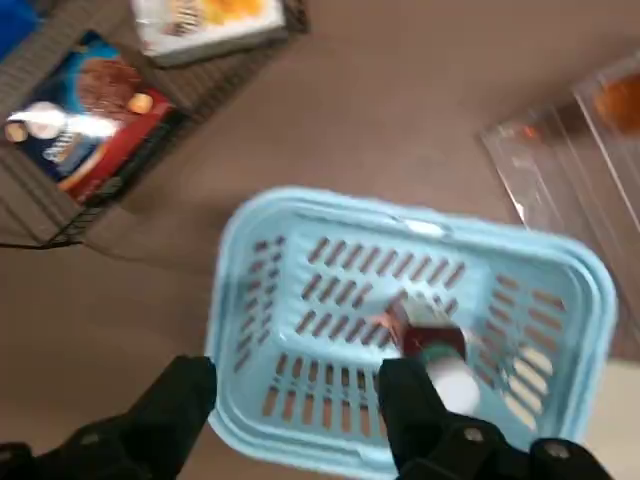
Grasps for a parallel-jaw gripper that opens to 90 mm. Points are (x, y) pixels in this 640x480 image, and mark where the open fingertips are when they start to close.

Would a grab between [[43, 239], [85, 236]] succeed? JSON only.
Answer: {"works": true}

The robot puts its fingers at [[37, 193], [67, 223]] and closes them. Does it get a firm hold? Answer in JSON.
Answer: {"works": false, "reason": "misses"}

